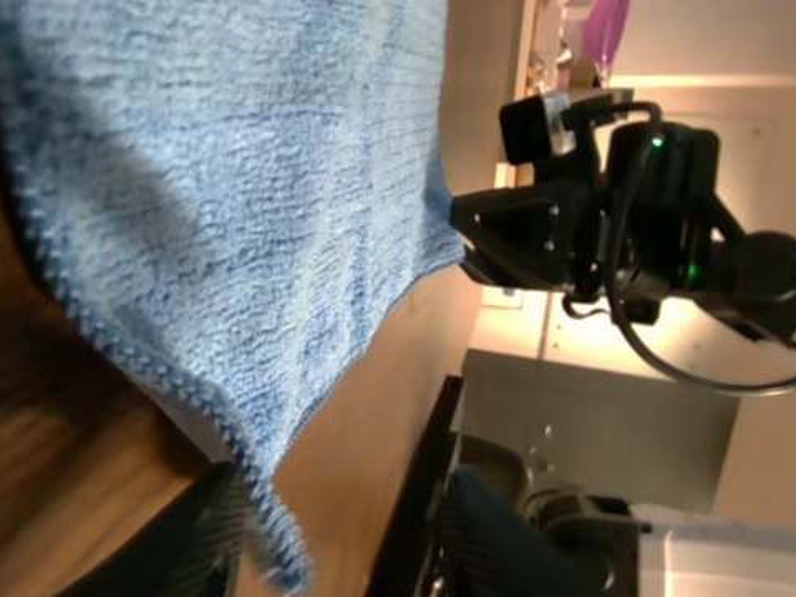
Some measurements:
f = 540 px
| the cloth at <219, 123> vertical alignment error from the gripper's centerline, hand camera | 0.056 m up |
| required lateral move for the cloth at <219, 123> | left |
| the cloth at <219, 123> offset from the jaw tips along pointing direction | 0.047 m |
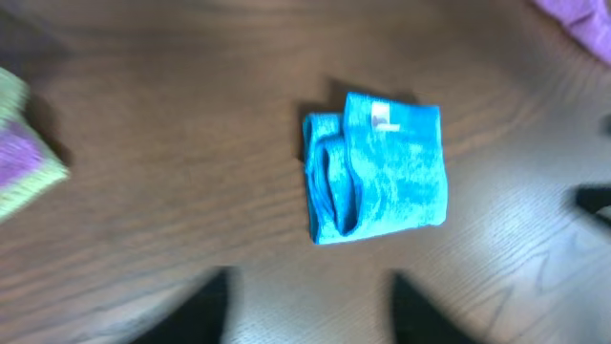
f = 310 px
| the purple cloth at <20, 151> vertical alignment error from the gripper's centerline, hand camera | 0.002 m up |
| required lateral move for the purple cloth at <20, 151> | left |
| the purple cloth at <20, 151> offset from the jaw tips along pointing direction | 0.100 m |
